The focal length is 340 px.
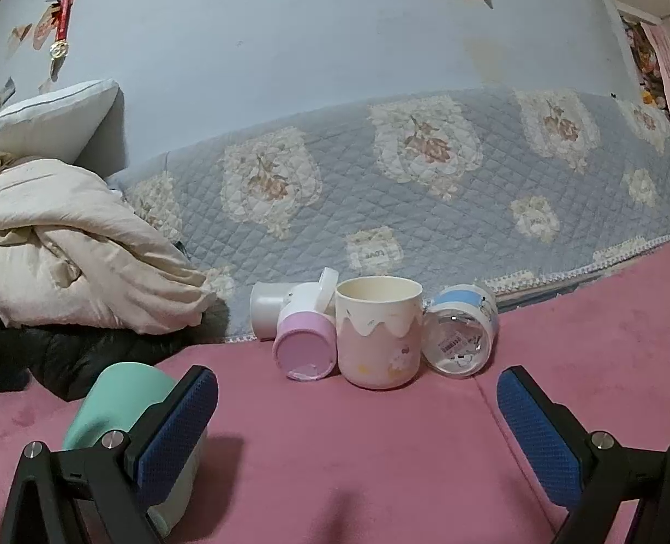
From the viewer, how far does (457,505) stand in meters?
0.157

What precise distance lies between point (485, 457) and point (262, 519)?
156 mm

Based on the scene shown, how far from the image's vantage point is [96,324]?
357 millimetres

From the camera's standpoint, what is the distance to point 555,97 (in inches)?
19.93

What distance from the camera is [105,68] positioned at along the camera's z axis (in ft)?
2.125

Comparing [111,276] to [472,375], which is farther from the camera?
[111,276]

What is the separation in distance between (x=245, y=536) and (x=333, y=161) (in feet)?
1.806

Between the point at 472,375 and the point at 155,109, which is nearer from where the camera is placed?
the point at 472,375

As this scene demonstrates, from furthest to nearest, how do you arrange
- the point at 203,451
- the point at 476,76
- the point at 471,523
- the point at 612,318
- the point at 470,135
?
the point at 476,76 > the point at 470,135 > the point at 612,318 > the point at 203,451 > the point at 471,523

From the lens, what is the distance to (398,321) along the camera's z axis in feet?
0.927

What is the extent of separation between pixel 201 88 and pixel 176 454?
78.6 centimetres

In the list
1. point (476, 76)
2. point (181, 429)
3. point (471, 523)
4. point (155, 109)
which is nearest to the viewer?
point (181, 429)

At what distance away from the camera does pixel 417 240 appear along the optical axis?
536mm

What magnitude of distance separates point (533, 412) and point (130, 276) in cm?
46.4

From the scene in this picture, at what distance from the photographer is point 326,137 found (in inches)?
22.49

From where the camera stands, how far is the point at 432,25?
22.25 inches

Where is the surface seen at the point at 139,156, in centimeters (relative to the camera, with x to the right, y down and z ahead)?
(-49.2, -28.4, 70.0)

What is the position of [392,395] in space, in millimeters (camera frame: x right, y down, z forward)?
(52, 114, 293)

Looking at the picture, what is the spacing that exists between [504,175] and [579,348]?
0.363 metres

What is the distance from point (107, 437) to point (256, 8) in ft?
2.782

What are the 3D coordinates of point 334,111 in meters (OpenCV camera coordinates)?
(-0.004, -0.297, 0.573)

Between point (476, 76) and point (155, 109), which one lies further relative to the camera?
point (155, 109)

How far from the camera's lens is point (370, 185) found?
55.9 centimetres
